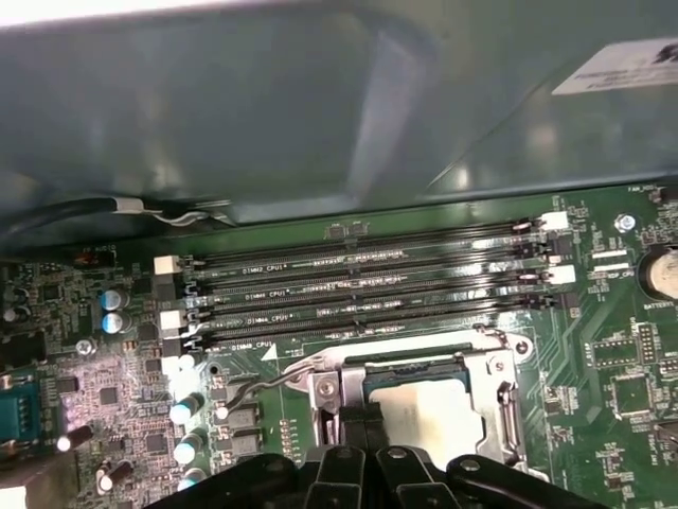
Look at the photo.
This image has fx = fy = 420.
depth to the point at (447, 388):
16.4 centimeters
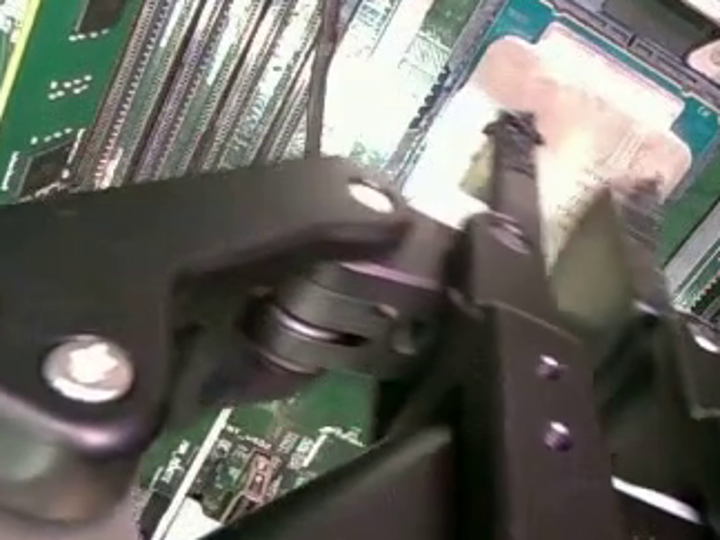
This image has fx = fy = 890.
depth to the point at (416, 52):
15.9 centimeters
